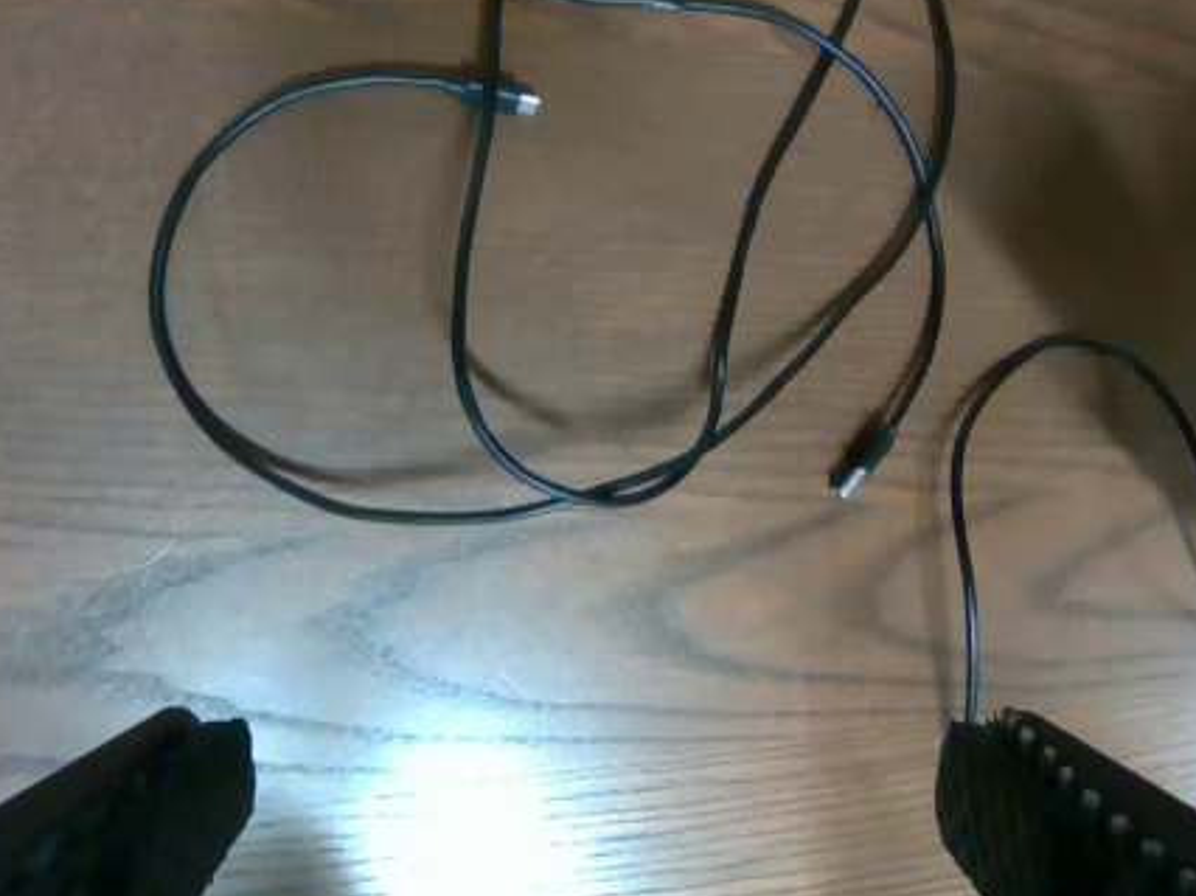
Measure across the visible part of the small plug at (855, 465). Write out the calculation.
Real size ≈ 3.5 cm
Edges: (834, 493), (886, 427)
Size in the image = √((886 - 834)² + (493 - 427)²) = 84 px
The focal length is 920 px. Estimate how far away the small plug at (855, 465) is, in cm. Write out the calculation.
Depth = focal length · real size / size in the image = 920 · 3.5 / 84 = 38.3 cm
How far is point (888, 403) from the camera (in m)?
0.382
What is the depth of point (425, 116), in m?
0.323
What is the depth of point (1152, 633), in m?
0.430
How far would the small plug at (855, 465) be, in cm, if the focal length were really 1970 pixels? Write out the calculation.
Depth = focal length · real size / size in the image = 1970 · 3.5 / 84 = 82.1 cm
